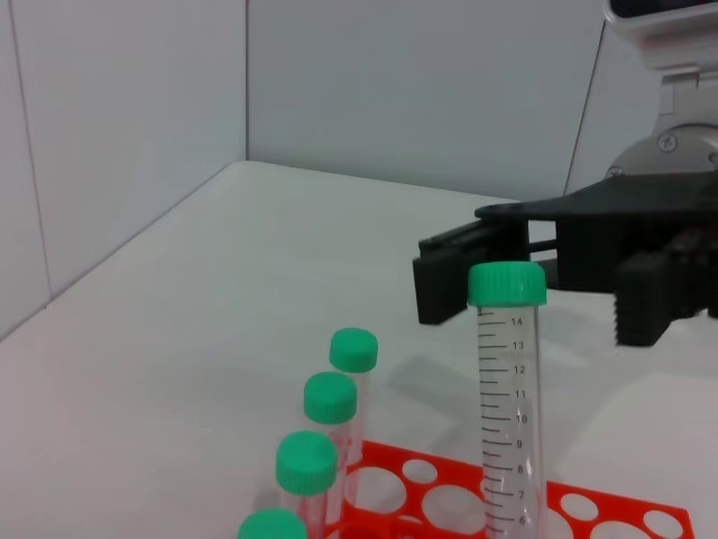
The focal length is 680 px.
[request] Can you estimate how far the spot at 644,356 is from the spot at 171,307 (cm)?
[reply] 35.8 cm.
[request] camera distance: the spot at 435,179 less than the spot at 348,239?
[reply] No.
[request] Check if the spot at 171,307 is closer to camera than the spot at 590,483.
[reply] No.
[request] How far is the spot at 522,139 away from the spot at 129,421 (cm)?
[reply] 52.7 cm.
[request] For this image, determine the depth of the spot at 644,356. Measure in cm.
[reply] 51.5 cm.
